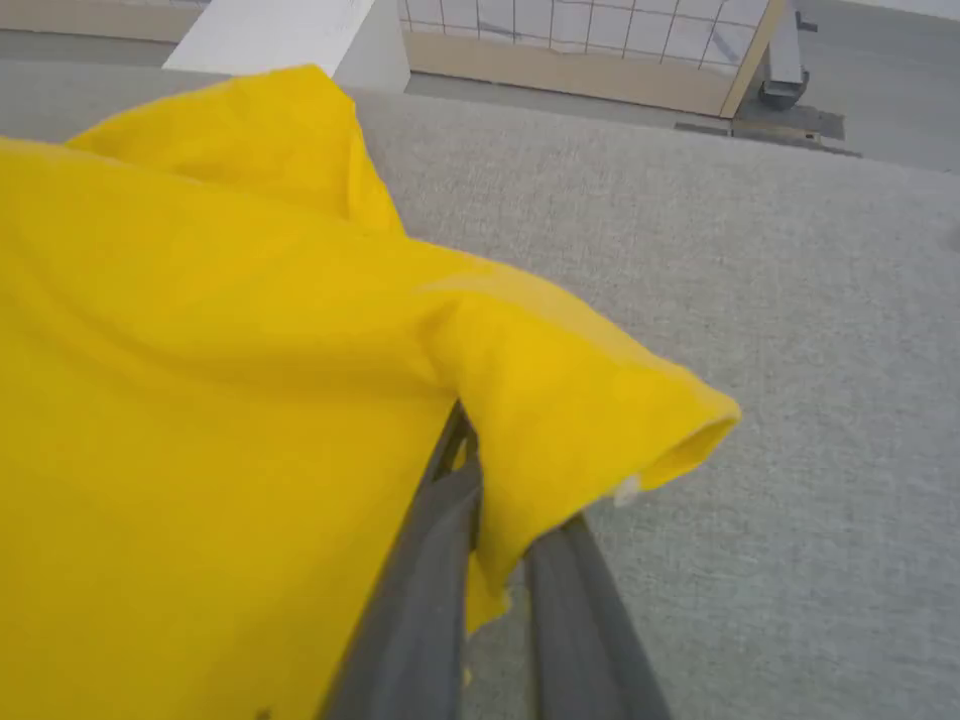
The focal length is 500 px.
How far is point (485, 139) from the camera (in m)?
0.222
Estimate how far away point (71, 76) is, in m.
0.258
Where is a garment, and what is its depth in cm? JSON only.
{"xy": [134, 403], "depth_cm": 16.2}
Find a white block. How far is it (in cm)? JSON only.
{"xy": [284, 35], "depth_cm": 59.0}
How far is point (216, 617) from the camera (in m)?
0.135
